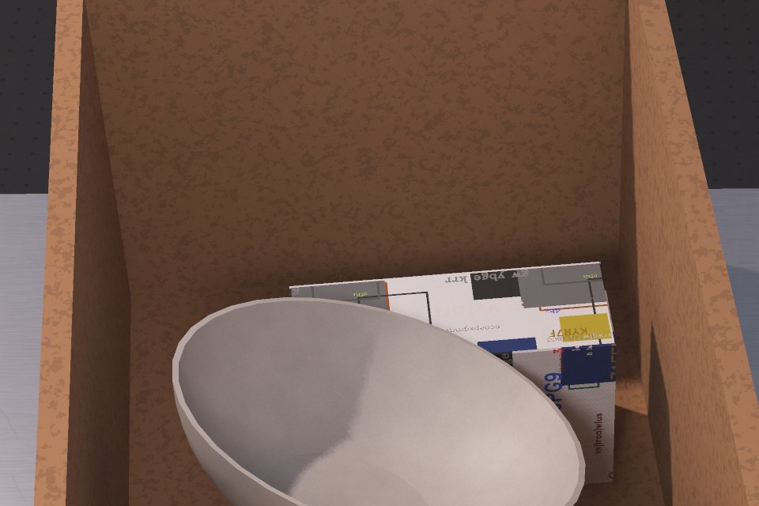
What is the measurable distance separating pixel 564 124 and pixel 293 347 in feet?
0.74

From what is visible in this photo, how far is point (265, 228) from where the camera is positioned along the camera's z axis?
142.0 cm

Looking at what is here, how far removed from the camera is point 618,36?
1.34 meters

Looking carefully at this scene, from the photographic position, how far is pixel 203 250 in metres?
1.43

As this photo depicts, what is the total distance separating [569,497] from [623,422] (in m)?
0.21

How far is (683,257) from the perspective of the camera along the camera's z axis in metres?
1.18

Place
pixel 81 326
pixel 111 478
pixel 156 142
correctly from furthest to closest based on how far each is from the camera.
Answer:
pixel 156 142 → pixel 111 478 → pixel 81 326

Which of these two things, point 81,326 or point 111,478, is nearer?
point 81,326

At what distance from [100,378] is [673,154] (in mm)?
292

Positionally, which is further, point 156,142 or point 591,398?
point 156,142

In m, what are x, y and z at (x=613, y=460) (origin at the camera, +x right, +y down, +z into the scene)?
(0.122, 0.108, 1.345)

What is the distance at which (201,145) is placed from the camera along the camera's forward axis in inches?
54.17

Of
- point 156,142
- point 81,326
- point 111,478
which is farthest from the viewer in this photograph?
point 156,142

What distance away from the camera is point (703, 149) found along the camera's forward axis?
2.43 m

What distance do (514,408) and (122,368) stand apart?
233 mm

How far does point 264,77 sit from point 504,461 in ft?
0.83

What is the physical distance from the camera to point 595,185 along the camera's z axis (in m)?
1.41

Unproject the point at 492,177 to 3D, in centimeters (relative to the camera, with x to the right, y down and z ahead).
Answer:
(6.1, -4.1, 140.5)

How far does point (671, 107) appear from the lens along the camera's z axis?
1.21m

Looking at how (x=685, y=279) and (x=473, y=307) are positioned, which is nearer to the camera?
(x=685, y=279)

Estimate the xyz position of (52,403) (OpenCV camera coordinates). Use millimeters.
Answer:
(-138, 64, 1092)

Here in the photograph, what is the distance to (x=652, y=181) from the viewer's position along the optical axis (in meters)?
1.27

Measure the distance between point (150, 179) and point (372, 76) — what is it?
13.6cm
